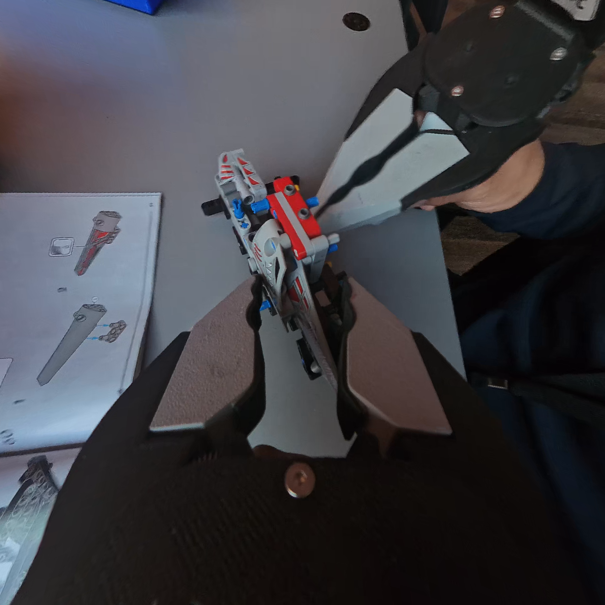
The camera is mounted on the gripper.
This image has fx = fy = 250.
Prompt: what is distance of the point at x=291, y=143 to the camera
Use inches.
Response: 10.0

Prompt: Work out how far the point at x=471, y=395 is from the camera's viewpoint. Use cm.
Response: 7.0

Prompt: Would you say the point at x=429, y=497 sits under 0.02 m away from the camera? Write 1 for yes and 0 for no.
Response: 0

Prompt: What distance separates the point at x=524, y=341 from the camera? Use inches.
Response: 8.9

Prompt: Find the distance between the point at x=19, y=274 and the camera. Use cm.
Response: 18.9

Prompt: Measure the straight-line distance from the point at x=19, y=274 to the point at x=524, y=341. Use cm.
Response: 41.5

